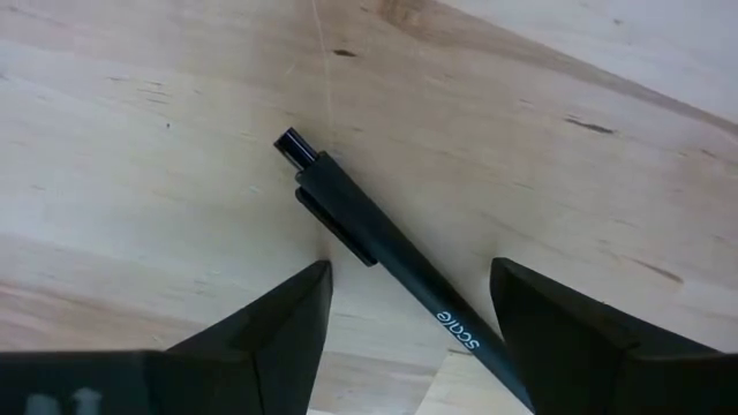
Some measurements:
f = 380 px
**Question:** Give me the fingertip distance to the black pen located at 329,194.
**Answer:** 3.7 cm

